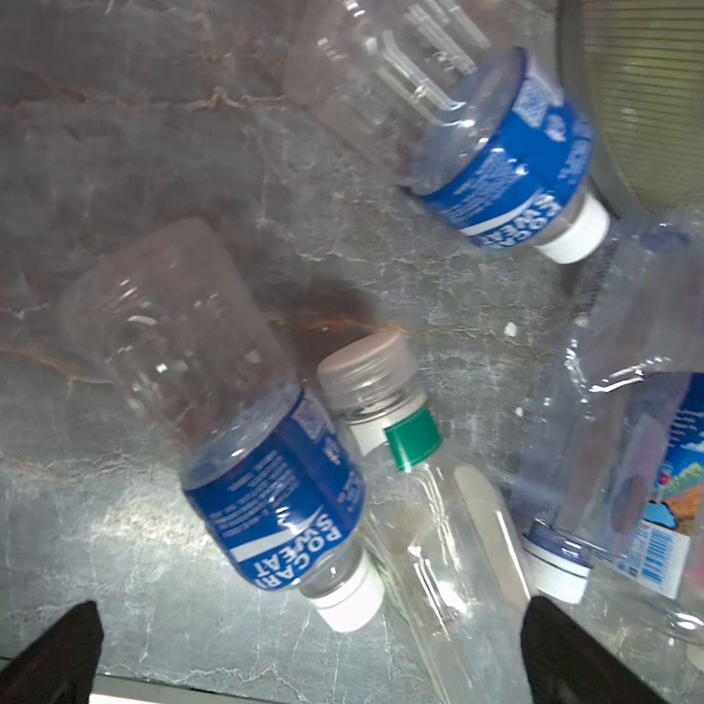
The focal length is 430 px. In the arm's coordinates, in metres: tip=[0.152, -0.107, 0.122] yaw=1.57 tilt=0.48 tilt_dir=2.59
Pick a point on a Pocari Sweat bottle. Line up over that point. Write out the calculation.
Pocari Sweat bottle: pixel (273, 489)
Where the gripper would land: (270, 526)
Error right in the image: about 0.001 m
Error up in the image: about 0.012 m
Image right, in the arm's axes = (cos(yaw), sin(yaw)) = (cos(1.57), sin(1.57)) = (0.001, 1.000)
Image up, in the arm's axes = (-sin(yaw), cos(yaw)) = (-1.000, 0.001)
Move = error right * image right + error up * image up = 0.001 * (0.001, 1.000) + 0.012 * (-1.000, 0.001) = (-0.012, 0.001) m
Target = tip + move = (0.152, -0.107) + (-0.012, 0.001) = (0.140, -0.106) m
Distance to move = sqrt((-0.012)^2 + 0.001^2) = 0.012 m
Lined up before moving (within 0.02 m)? 0.012 < 0.02, so yes
